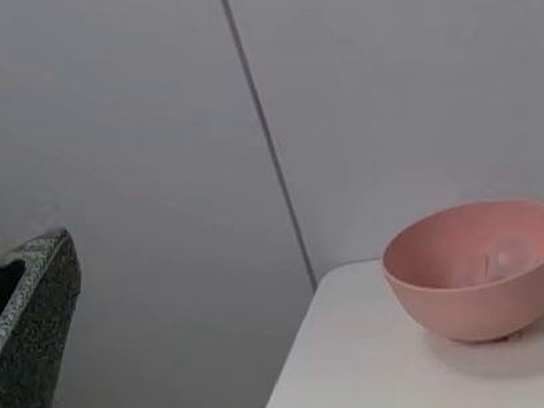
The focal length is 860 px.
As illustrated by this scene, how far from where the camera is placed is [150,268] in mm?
922

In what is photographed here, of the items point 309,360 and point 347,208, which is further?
point 347,208

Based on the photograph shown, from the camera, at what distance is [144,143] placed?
0.849 m

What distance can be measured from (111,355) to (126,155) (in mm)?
268

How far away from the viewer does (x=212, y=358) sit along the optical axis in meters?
0.965

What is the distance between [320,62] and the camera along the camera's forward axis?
765 mm

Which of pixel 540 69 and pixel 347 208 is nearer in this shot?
pixel 540 69

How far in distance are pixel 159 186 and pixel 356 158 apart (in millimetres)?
203

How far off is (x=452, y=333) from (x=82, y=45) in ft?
1.408

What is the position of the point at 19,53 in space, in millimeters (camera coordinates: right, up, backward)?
(-232, 138, -836)

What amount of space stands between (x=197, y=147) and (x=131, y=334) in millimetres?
261

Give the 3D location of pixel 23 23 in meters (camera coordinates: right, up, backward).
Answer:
(-0.223, 0.162, -0.819)

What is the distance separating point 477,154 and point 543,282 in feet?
0.625

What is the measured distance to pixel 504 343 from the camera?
640 mm

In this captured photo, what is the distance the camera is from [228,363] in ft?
3.165

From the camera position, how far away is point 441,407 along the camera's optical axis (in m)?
0.601

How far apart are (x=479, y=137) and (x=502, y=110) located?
0.032 m

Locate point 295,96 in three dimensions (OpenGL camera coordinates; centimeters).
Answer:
(2.4, 9.6, -78.4)

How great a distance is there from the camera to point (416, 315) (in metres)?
0.649

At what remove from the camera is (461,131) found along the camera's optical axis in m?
0.761
